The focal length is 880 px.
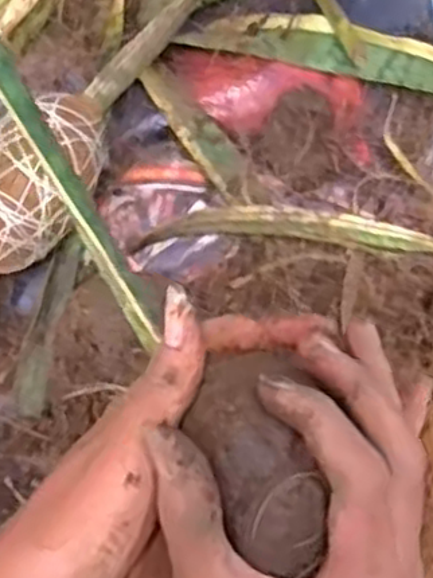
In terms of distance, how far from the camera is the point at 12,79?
0.923ft

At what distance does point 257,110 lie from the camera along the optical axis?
50.2cm

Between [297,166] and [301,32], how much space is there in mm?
77

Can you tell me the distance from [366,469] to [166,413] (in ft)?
0.209

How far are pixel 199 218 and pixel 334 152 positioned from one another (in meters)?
0.085

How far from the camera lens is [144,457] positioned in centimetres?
28.4

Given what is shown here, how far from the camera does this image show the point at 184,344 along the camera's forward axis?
0.287 metres

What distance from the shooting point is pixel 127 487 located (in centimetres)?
28.3

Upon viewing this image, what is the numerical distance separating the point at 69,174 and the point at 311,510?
0.434 feet

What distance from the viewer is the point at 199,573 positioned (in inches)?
11.22

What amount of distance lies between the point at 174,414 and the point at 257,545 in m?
0.047

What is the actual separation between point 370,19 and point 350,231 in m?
0.126

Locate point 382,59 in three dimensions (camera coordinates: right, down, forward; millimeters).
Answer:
(93, -128, 483)

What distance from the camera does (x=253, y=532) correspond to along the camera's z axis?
11.33 inches

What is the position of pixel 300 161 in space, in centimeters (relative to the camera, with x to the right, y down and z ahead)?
(4.8, -7.2, 49.5)

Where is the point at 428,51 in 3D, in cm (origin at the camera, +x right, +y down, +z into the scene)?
(11.7, -13.1, 47.7)

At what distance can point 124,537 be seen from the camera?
283mm

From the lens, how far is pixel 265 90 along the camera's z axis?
50.3cm
